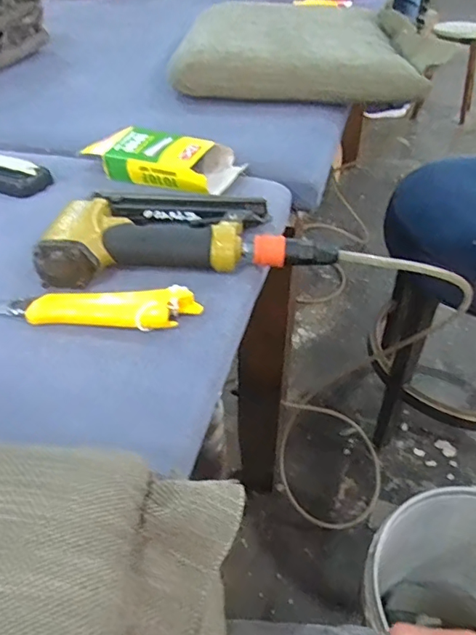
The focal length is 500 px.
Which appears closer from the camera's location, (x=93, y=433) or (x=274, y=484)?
(x=93, y=433)

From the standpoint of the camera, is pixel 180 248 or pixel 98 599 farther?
pixel 180 248

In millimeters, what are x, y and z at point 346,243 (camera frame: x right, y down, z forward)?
(410, -284, 1912)

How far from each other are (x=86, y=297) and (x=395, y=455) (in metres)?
1.009

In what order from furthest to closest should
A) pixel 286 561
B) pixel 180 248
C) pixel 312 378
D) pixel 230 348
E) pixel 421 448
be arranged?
pixel 312 378 > pixel 421 448 > pixel 286 561 > pixel 180 248 > pixel 230 348

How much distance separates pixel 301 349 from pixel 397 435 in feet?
1.238

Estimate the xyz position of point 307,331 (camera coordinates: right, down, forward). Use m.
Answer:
(0.216, 0.043, 1.562)

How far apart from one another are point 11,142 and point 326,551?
953mm

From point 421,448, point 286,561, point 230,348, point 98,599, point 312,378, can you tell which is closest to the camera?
point 98,599

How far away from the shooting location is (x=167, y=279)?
45.1 centimetres

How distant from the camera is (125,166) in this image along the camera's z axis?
579mm

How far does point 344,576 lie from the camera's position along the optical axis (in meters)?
1.020

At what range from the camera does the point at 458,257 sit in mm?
846

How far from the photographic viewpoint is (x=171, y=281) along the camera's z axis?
1.473 ft

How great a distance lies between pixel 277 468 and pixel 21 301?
0.809 m

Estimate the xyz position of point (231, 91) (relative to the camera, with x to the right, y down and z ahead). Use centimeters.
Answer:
(-1.0, -33.3, 73.6)

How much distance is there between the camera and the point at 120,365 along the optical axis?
37.2 cm

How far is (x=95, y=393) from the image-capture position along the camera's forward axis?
0.354 metres

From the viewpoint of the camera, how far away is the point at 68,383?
14.17 inches

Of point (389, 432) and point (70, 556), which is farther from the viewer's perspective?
point (389, 432)

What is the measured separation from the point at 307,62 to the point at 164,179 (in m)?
0.342

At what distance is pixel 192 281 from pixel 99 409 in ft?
0.486

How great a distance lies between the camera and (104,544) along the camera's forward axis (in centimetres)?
22.1
